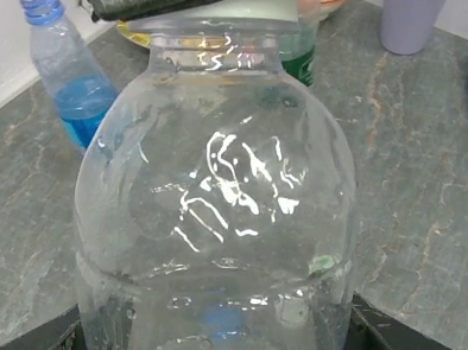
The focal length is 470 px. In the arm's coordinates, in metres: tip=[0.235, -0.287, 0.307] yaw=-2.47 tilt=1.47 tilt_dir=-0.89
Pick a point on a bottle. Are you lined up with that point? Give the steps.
Bottle: at (82, 93)
Going straight down, the gripper lands at: (225, 286)
Offset right in the image ≈ -0.151 m
Offset up in the image ≈ 0.281 m
Image right, in the arm's axes = (cos(yaw), sin(yaw)) = (cos(-2.47), sin(-2.47)) = (-0.783, -0.622)
Image up, in the arm's axes = (-sin(yaw), cos(yaw)) = (0.622, -0.783)
Move = offset right * image right + offset up * image up = -0.151 * (-0.783, -0.622) + 0.281 * (0.622, -0.783) = (0.293, -0.126) m
Goal = tip + move = (0.235, -0.287) + (0.293, -0.126) = (0.528, -0.413) m
Length of the move = sqrt(0.293^2 + (-0.126)^2) = 0.319 m
Lined up (within 0.02 m)? 0.319 >= 0.02, so no
